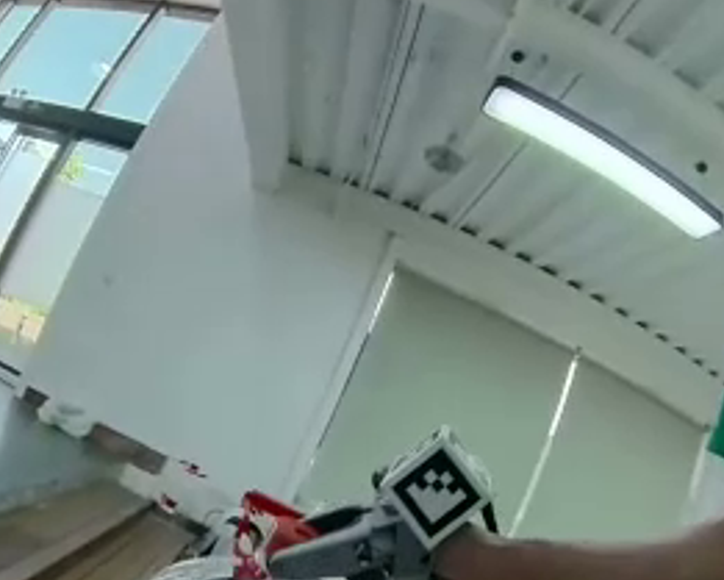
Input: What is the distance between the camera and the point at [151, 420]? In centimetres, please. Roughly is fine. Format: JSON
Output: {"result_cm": 266}
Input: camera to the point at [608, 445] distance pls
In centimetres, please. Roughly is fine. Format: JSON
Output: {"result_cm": 343}
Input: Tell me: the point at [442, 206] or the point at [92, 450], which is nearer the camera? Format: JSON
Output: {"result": "point at [92, 450]"}
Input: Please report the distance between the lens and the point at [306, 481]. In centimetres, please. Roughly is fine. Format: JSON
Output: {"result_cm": 289}
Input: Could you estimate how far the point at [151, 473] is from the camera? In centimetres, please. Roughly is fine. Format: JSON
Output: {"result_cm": 245}
